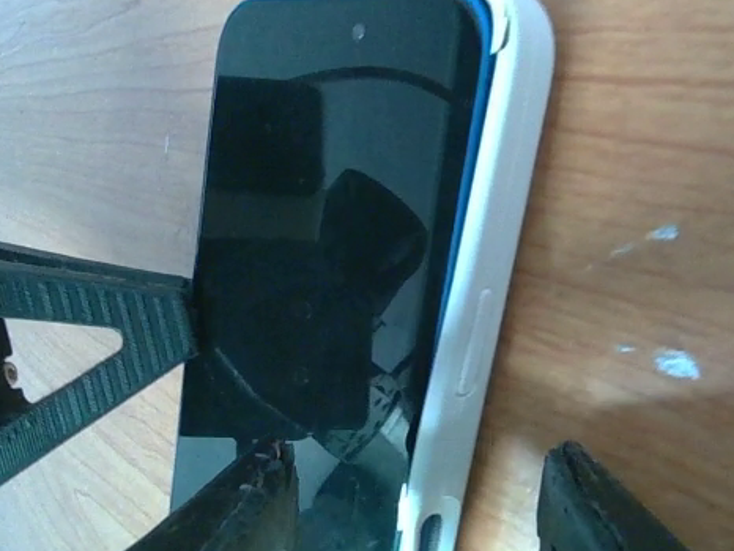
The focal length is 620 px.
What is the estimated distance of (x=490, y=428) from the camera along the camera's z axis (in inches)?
4.20

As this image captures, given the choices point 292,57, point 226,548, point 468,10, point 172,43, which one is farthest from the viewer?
point 172,43

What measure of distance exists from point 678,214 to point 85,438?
0.252 m

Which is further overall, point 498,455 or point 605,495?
point 498,455

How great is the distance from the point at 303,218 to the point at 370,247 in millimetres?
19

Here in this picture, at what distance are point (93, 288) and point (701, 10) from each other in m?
0.124

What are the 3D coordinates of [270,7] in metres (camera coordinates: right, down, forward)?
(-0.019, -0.053, 0.122)

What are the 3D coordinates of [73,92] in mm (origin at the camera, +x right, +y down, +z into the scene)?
(-125, -78, 269)

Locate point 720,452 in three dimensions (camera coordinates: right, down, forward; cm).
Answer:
(4.7, 2.3, 7.8)

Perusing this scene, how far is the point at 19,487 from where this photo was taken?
34.1 cm

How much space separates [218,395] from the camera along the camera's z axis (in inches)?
5.48

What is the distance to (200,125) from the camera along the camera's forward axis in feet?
0.604

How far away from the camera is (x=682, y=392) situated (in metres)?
0.082

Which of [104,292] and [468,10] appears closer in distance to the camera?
[468,10]

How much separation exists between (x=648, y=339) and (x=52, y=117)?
0.287m

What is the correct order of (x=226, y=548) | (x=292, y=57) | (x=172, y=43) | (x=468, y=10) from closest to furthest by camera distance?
(x=226, y=548), (x=468, y=10), (x=292, y=57), (x=172, y=43)

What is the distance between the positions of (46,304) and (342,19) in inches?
3.32

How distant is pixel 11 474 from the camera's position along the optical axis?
13.5 centimetres

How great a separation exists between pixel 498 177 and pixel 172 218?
5.34 inches

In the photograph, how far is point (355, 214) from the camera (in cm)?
10.8

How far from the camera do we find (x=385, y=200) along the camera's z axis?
0.337ft

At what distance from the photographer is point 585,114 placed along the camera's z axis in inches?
3.59
